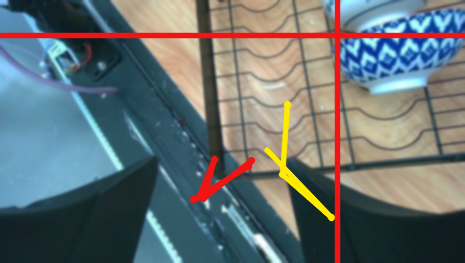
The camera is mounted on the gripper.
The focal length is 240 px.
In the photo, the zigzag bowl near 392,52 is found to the right of the gripper.
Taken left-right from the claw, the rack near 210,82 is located 22 mm to the left.
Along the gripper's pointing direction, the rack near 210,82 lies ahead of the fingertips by 174 mm.
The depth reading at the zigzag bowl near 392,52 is 205 mm.
